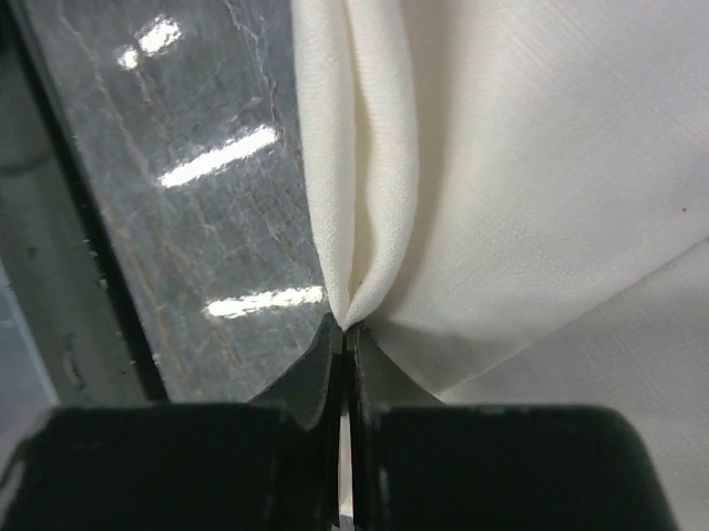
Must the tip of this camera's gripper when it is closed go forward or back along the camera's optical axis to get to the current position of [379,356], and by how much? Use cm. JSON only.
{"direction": "back", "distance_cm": 4.4}

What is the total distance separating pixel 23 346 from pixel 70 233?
13.6 centimetres

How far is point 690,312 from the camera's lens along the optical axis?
0.10 meters

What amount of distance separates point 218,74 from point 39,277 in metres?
0.20

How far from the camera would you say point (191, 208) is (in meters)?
0.19

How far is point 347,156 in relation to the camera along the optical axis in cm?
11.1

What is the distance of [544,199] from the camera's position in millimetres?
104

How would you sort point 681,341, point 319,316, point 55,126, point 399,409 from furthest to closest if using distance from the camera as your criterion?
point 55,126
point 319,316
point 681,341
point 399,409

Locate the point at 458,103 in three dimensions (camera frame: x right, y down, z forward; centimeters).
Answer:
(2.7, -4.1, 10.8)

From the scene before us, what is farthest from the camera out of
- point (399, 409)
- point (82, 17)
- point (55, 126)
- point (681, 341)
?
point (55, 126)

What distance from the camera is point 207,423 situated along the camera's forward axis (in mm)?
33

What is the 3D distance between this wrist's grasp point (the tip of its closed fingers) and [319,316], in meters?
0.02

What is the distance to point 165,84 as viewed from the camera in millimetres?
173

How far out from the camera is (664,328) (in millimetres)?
102

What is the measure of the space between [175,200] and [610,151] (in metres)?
0.17

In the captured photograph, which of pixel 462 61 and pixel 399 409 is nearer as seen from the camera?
pixel 399 409

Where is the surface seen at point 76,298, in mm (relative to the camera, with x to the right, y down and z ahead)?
(-165, 19, 258)

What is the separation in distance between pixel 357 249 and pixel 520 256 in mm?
42

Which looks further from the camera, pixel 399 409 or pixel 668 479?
pixel 668 479

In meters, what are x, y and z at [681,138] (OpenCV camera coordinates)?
(0.070, -0.027, 0.091)

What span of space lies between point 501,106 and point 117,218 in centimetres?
19.1

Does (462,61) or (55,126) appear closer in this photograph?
(462,61)

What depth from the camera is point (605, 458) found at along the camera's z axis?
0.03 m

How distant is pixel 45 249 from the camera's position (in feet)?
0.85

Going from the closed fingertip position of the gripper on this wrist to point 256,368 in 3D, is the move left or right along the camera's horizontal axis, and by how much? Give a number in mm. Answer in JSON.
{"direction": "left", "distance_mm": 41}

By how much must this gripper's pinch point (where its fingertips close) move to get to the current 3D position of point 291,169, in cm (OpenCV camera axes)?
(-1.9, -5.5, 0.4)

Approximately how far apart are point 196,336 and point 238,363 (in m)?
0.03
